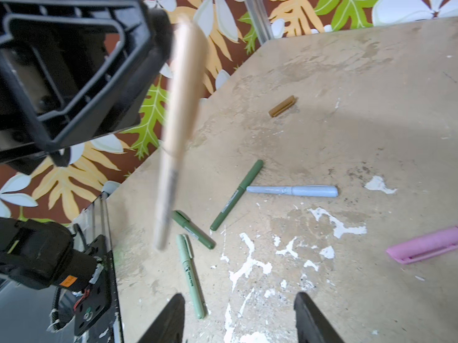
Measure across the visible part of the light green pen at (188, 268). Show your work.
Real size ~ 12.8 cm
Opposite edges: (182, 234), (199, 319)
Size in pixels = sqrt((199 - 182)**2 + (319 - 234)**2) = 87 px
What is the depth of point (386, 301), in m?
0.187
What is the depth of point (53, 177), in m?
0.572
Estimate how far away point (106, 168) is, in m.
0.633
